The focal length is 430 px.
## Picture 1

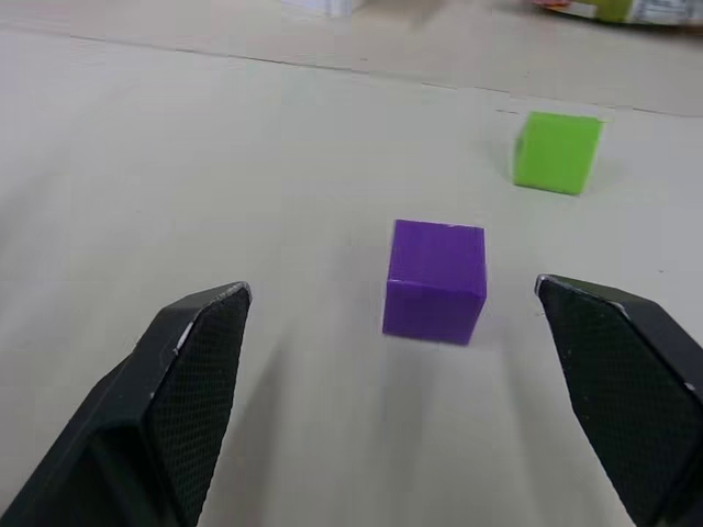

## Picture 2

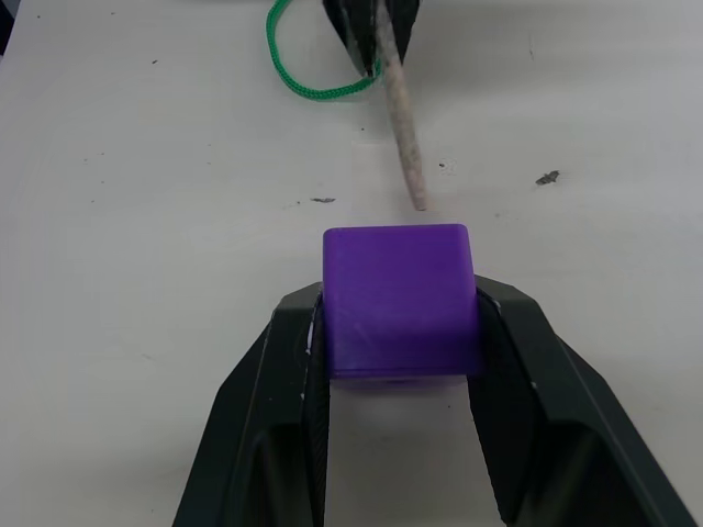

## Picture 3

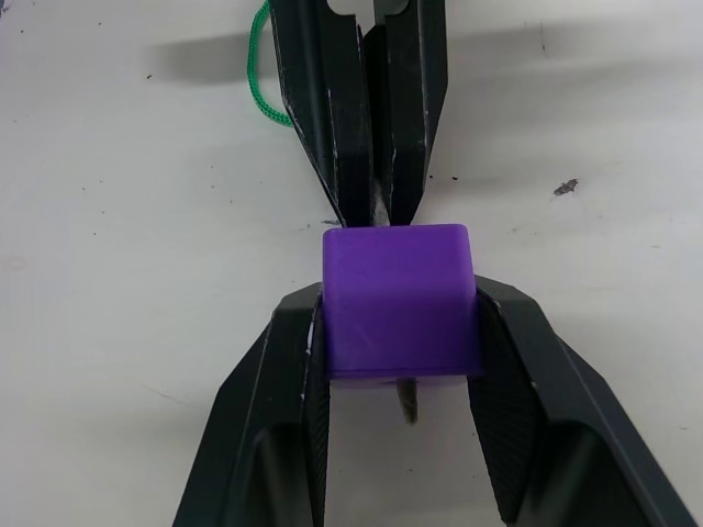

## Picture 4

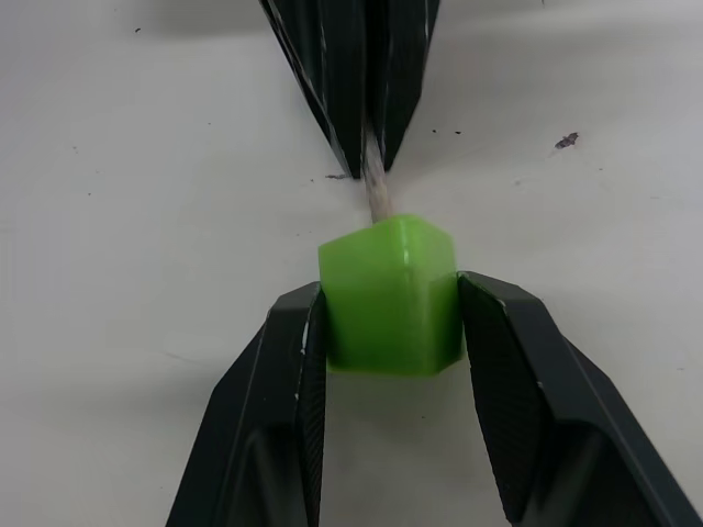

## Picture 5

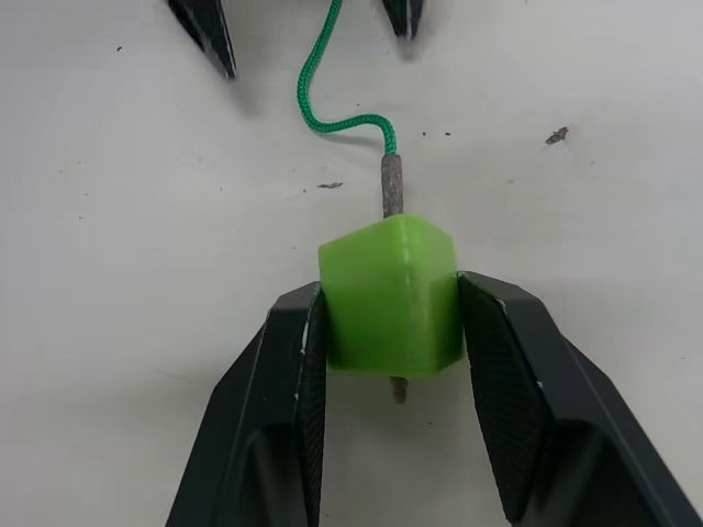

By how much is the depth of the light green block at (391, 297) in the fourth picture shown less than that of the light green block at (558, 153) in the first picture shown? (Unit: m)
0.095 m

